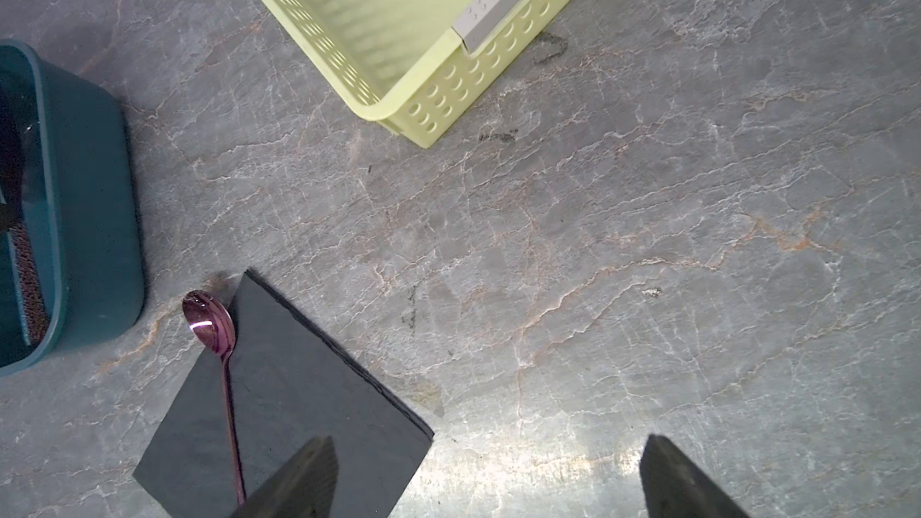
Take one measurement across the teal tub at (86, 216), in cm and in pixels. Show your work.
Real span ≈ 20.8 cm
Edges: (50, 64), (50, 352)
Span in the image = 352 − 64 = 288 px
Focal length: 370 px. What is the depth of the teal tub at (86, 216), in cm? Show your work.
Distance = focal length × real span / span in the image = 370 × 20.8 / 288 = 26.7 cm
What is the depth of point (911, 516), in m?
0.202
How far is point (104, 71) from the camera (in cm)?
35.6
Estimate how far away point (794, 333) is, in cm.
21.9
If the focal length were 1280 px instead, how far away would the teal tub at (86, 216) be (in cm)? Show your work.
Distance = focal length × real span / span in the image = 1280 × 20.8 / 288 = 92.4 cm
